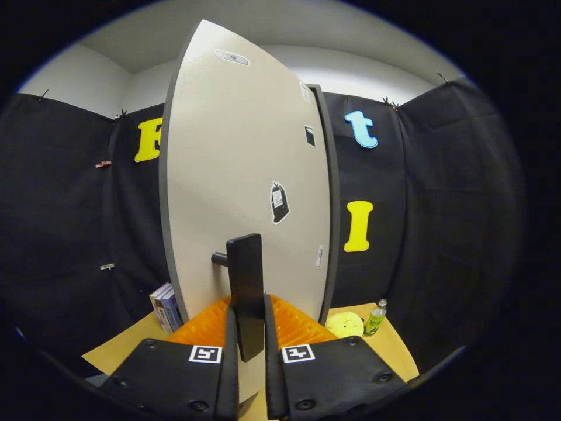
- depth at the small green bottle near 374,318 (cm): 49.0
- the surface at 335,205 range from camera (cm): 37.2
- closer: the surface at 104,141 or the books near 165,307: books near 165,307
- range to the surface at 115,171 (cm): 73.9
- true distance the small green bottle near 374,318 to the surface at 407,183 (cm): 78.7
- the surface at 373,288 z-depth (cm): 91.6
